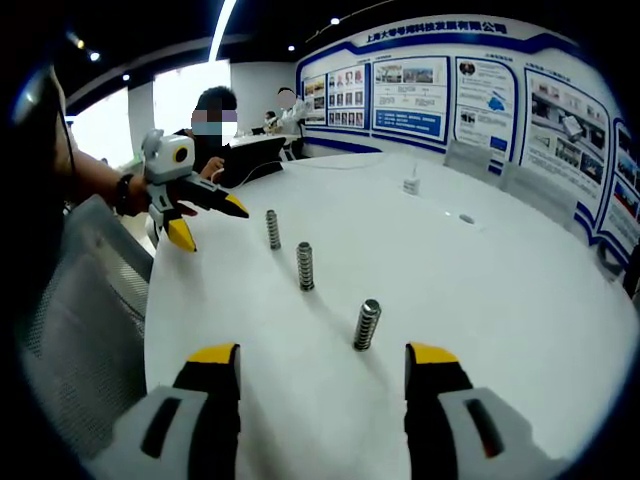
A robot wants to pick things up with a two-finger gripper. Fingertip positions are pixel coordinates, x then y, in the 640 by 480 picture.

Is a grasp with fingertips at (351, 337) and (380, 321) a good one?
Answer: Yes

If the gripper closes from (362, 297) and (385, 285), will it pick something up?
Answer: No

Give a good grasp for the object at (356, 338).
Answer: [[344, 324], [387, 334]]

